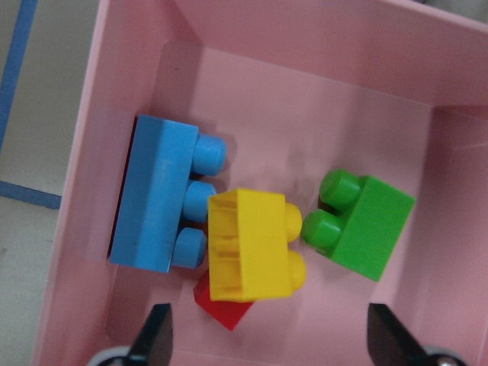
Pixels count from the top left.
Prompt: Would the horizontal pixel coordinate of the centre be larger than that of the green block near (366, 224)?
Options: no | yes
Response: no

Prompt: Would it be wrong to say the green block near (366, 224) is in the right half of the picture?
Options: no | yes
Response: no

Prompt: If the camera had to face away from the blue block near (161, 201), which way would it rotate, right or left?
Options: right | left
Response: right

Prompt: Reading the photo as a north-up map, which of the blue block near (161, 201) or the red block near (225, 309) would you reach first when walking in from its northern edge?
Options: the blue block | the red block
Response: the blue block

